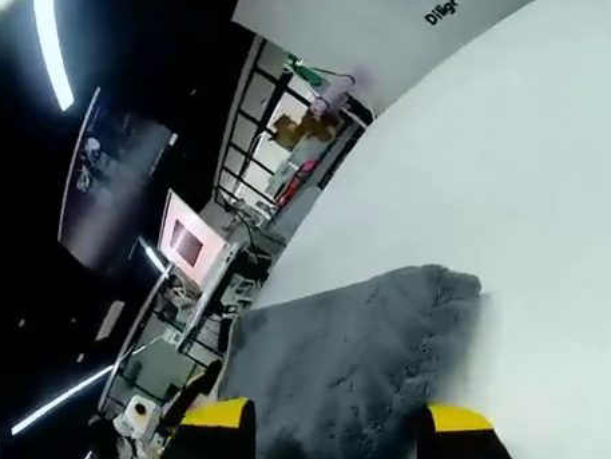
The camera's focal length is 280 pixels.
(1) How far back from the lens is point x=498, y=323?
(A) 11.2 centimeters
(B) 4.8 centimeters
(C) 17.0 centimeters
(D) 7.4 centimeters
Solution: (A) 11.2 centimeters
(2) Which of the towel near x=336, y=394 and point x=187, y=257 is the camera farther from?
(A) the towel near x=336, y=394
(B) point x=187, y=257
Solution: (B) point x=187, y=257
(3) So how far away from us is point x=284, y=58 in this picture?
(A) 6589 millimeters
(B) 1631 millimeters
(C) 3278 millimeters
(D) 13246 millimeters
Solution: (C) 3278 millimeters
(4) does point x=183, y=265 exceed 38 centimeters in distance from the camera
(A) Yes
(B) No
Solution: (A) Yes
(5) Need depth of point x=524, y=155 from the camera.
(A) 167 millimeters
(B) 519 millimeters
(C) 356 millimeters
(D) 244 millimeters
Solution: (A) 167 millimeters
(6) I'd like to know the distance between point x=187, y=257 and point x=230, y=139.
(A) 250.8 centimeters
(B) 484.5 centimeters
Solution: (B) 484.5 centimeters
